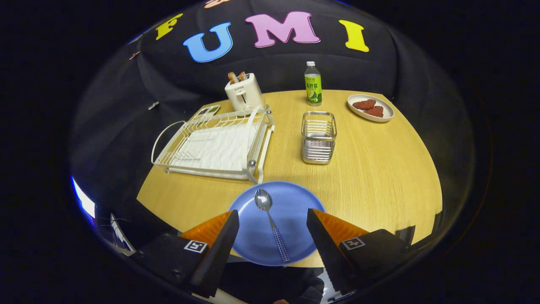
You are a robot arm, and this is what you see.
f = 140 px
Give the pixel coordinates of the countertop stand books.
Not found
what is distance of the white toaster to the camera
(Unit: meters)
Around 0.449 meters
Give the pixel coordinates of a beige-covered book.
Not in view
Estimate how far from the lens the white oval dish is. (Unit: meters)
Around 0.401 meters
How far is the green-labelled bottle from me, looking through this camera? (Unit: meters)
Around 0.418 meters
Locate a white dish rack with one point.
(215,145)
